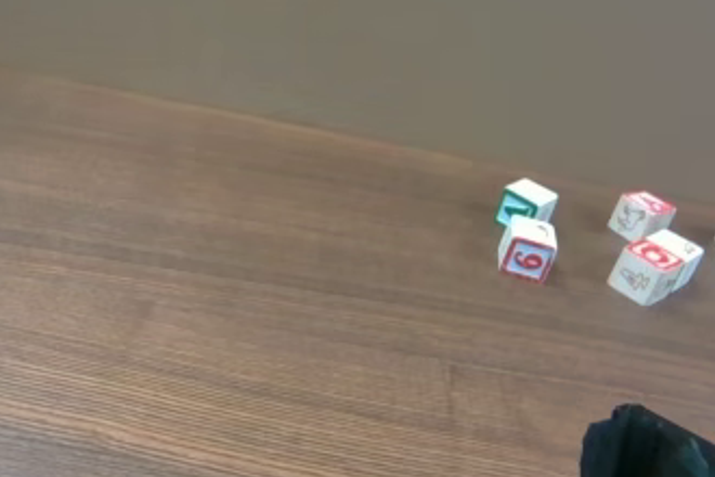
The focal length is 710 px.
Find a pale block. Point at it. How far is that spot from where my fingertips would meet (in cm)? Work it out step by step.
Where the fingertips would meet: at (261, 445), depth ~ 9.5 cm
Pale block: at (527, 250), depth ~ 46.4 cm
Ahead = object depth - fingertip depth = 46.4 - 9.5 = 36.9 cm
Right of the fingertips ~ 17.2 cm
Down from the fingertips ~ 0.2 cm
Total distance = sqrt(ahead**2 + right**2 + down**2) = sqrt(36.9**2 + 17.2**2 + 0.2**2) = 40.7 cm
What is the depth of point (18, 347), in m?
0.345
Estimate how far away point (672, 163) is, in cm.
61.3
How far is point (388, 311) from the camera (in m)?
0.419
